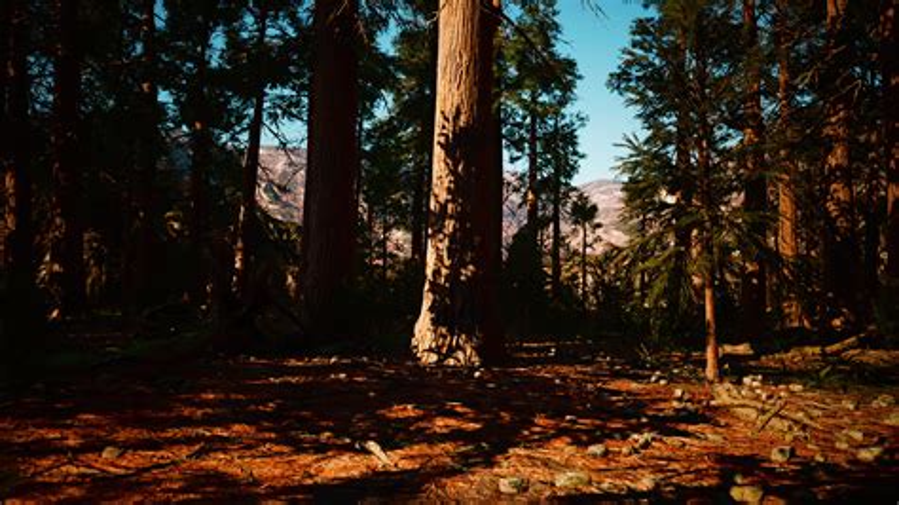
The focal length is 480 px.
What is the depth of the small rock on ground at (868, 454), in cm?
343.4
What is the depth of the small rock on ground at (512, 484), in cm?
282.8
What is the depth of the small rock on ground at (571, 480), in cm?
291.6
